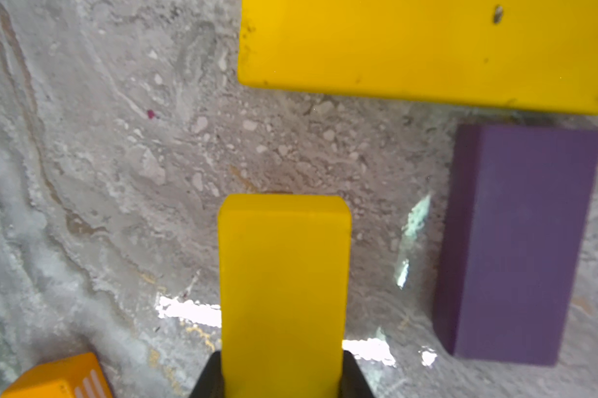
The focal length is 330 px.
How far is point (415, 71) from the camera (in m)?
0.08
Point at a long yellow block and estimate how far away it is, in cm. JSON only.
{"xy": [437, 32], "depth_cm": 7.8}
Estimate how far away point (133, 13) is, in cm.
9.9
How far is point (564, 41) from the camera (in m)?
0.07
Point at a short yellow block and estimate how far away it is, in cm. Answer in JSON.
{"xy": [282, 283], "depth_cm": 7.6}
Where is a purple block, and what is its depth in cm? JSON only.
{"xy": [518, 242], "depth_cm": 8.4}
